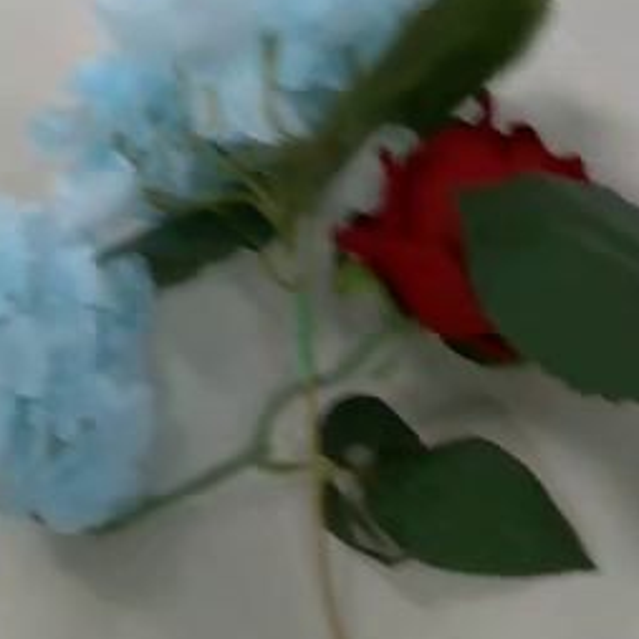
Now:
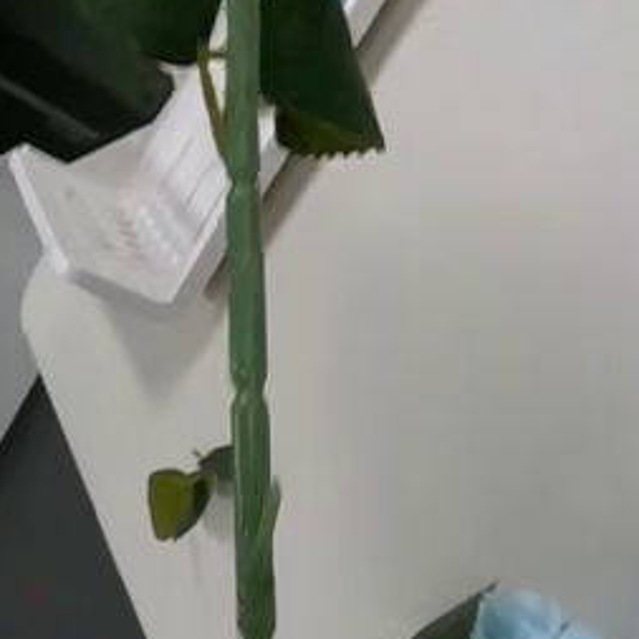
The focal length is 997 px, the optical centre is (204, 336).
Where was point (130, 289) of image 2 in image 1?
out of view
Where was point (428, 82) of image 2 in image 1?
out of view
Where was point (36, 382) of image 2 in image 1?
out of view
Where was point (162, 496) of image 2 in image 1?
out of view
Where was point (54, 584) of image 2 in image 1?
out of view
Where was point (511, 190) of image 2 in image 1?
out of view
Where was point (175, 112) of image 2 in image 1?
out of view
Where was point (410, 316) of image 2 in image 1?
out of view
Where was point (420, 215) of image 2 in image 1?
out of view
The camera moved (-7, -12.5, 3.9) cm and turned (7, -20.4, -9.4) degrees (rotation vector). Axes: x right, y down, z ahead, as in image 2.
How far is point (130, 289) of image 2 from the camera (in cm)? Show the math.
Same point in image 1: out of view, so can't triangulate
Depth by eye ≈ 76.1 cm
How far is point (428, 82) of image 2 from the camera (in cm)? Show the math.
Same point in image 1: out of view, so can't triangulate
Depth by eye ≈ 66.1 cm
